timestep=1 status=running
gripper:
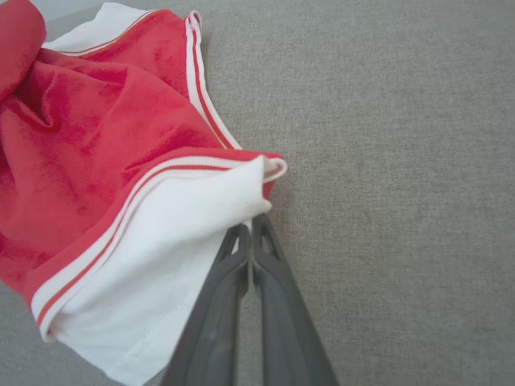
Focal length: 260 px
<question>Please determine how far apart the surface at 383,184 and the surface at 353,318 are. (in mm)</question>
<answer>Roughly 65 millimetres.</answer>
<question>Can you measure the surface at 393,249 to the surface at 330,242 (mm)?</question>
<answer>Approximately 28 millimetres.</answer>
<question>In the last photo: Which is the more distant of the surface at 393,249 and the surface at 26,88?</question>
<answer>I'd go with the surface at 26,88.</answer>
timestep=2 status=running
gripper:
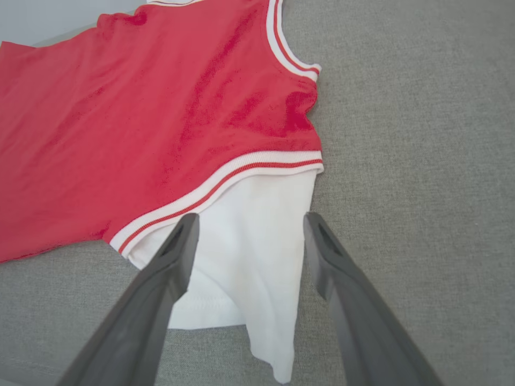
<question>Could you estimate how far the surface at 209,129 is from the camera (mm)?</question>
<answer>Approximately 201 millimetres.</answer>
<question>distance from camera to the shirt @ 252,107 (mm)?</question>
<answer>It's about 191 millimetres away.</answer>
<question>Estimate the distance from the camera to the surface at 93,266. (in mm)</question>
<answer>Roughly 187 millimetres.</answer>
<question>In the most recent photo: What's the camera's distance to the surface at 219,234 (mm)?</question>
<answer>Somewhere near 161 millimetres.</answer>
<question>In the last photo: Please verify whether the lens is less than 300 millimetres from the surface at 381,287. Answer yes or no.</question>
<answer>Yes</answer>
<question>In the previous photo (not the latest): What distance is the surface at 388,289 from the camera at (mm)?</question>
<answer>It's roughly 117 millimetres from the lens.</answer>
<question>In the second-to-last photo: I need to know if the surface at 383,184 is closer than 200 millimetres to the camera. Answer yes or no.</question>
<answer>Yes</answer>
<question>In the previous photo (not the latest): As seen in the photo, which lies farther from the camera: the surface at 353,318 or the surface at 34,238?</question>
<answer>The more distant is the surface at 34,238.</answer>
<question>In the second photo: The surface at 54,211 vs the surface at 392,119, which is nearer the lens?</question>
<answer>Pretty sure it's the surface at 392,119.</answer>
